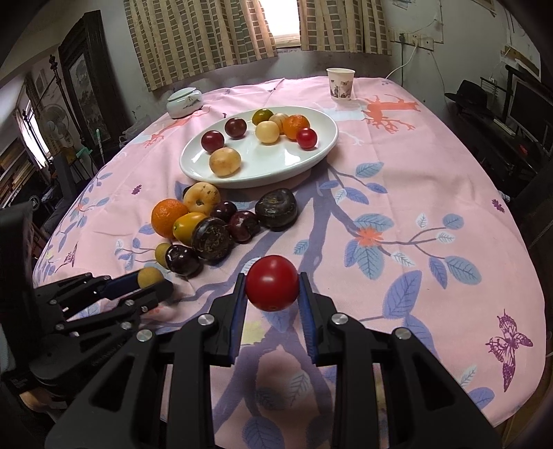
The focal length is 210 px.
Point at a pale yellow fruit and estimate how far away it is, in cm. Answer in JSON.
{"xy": [225, 161], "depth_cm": 27.4}
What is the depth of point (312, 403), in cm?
9.3
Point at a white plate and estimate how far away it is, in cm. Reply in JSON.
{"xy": [265, 164], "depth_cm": 29.6}
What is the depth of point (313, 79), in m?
0.619
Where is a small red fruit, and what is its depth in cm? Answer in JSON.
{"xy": [306, 136], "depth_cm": 29.0}
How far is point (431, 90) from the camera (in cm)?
79.4
